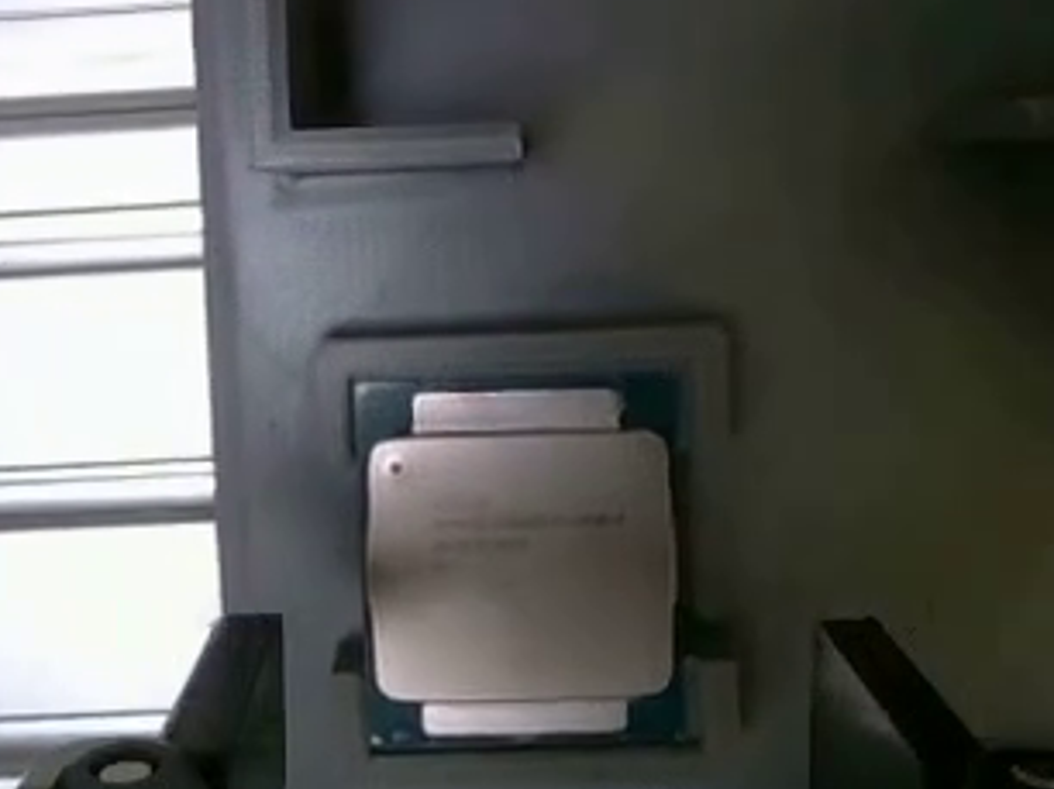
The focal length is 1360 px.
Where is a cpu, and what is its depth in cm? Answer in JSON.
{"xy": [518, 577], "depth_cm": 18.3}
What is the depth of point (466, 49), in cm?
19.6
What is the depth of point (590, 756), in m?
0.19
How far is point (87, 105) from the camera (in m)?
0.21
